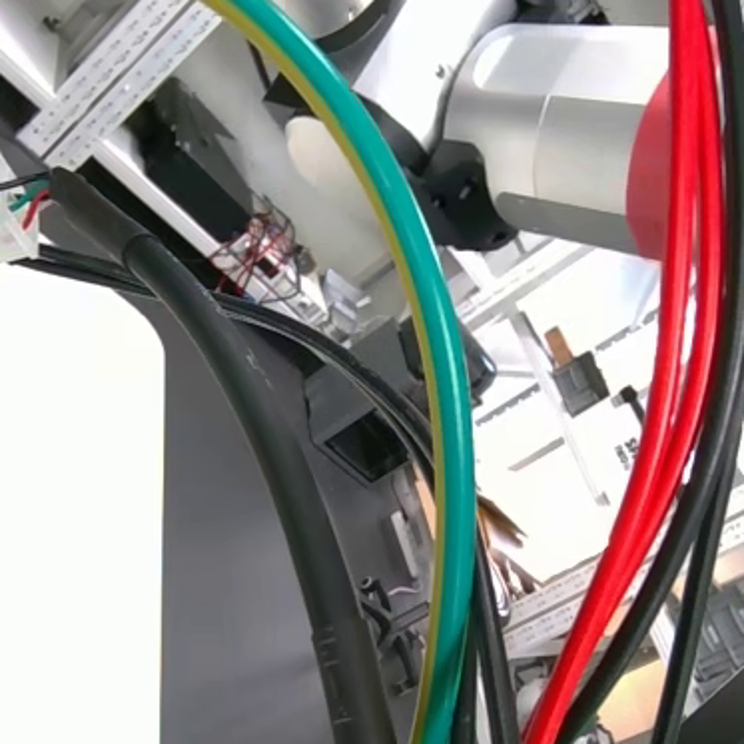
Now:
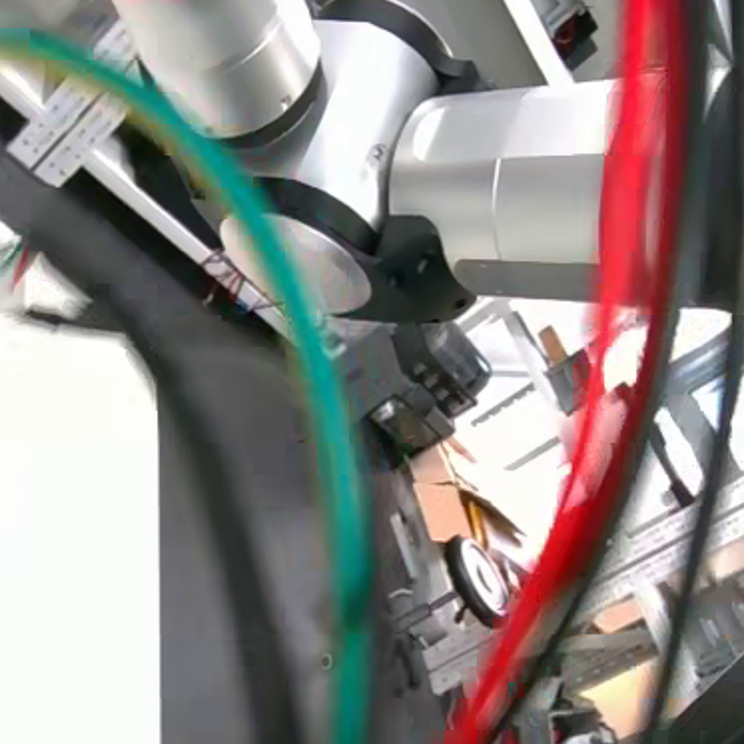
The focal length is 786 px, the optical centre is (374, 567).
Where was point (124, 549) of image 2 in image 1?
[127, 541]
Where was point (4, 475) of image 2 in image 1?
[9, 464]
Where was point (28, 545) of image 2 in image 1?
[32, 535]
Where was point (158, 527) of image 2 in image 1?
[162, 520]
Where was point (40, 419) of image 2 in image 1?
[46, 409]
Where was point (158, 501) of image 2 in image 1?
[162, 494]
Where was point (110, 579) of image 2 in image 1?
[113, 570]
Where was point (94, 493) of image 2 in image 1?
[99, 484]
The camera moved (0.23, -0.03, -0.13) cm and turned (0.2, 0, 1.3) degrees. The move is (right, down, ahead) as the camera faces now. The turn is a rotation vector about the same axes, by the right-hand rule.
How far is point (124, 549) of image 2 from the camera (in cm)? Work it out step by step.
Match in image 1: (127, 541)
Lens distortion: small
Without the rotation = (127, 541) rotated by (-0.2, 0, -1.3) degrees = (127, 549)
Disparity in x = 127 - 124 = 3 px, too small to triangulate
Estimated depth ≈ 69.6 cm
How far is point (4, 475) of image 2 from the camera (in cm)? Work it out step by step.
Match in image 1: (9, 464)
Lens distortion: small
Without the rotation = (9, 464) rotated by (-0.2, 0, -1.3) degrees = (7, 475)
Disparity in x = 7 - 4 = 3 px, too small to triangulate
Estimated depth ≈ 62.0 cm
